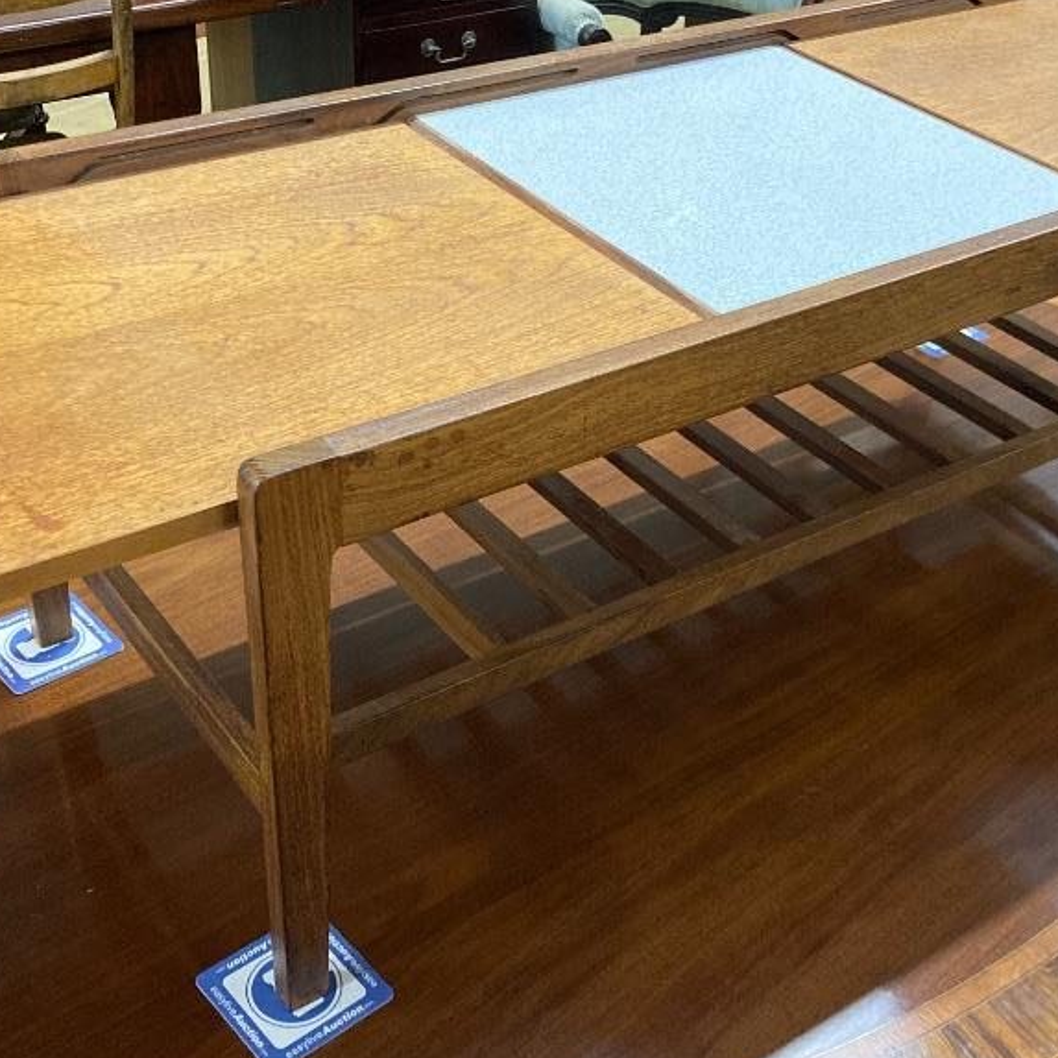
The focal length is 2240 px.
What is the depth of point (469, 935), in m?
1.807
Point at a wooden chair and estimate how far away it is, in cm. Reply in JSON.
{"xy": [0, 84], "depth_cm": 315.6}
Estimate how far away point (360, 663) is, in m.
2.060
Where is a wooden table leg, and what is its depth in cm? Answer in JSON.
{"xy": [292, 709], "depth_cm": 154.9}
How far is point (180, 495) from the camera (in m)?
1.506
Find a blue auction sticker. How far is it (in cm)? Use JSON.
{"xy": [274, 1016], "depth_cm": 173.1}
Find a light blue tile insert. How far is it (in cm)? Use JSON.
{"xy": [750, 172], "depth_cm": 194.7}
